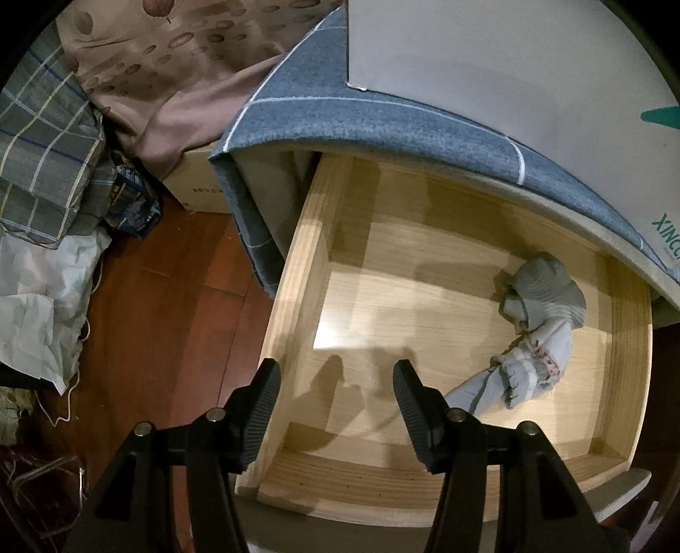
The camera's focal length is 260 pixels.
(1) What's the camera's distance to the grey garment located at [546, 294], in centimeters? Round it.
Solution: Approximately 18 centimeters.
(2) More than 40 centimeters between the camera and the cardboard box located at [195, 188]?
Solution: Yes
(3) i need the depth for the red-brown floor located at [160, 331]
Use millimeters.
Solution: Estimated at 540 millimeters.
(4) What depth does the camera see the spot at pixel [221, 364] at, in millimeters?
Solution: 523 millimeters, roughly.
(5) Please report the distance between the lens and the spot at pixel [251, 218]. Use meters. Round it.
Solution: The camera is 0.17 meters from the spot at pixel [251, 218].
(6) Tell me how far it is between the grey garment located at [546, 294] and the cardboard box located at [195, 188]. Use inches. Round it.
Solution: About 25 inches apart.
